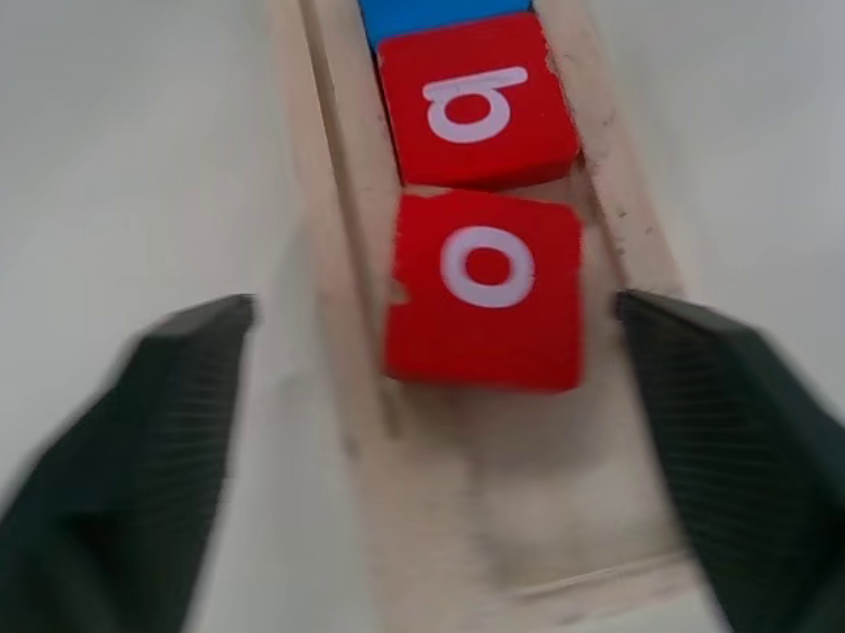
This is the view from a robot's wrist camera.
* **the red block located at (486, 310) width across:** 2.8 cm
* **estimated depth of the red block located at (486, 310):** 9.4 cm
